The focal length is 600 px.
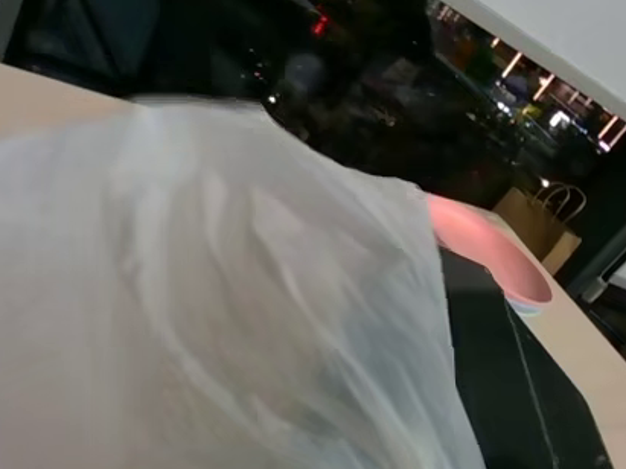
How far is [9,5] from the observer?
680mm

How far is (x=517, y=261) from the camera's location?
74.0 cm

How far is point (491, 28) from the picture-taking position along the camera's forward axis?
2.991 feet

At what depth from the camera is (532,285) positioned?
707 mm
